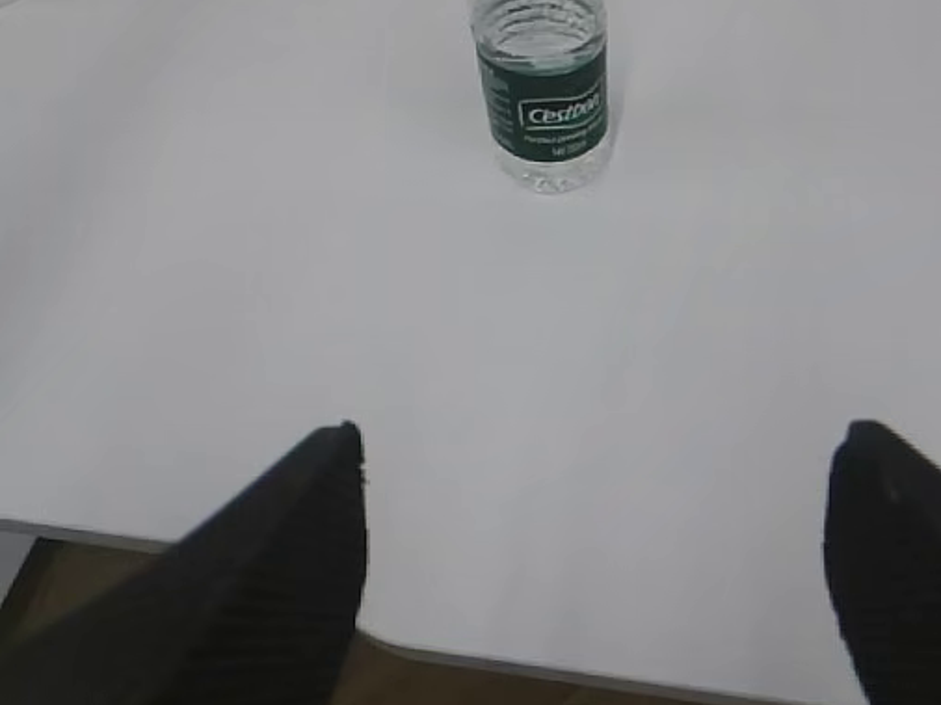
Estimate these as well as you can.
the bottle distance along gripper axis (centimetres)	29.0
sideways and up-down gripper shift to the bottle (centimetres; count right and down as positive)	-1.5, -0.1
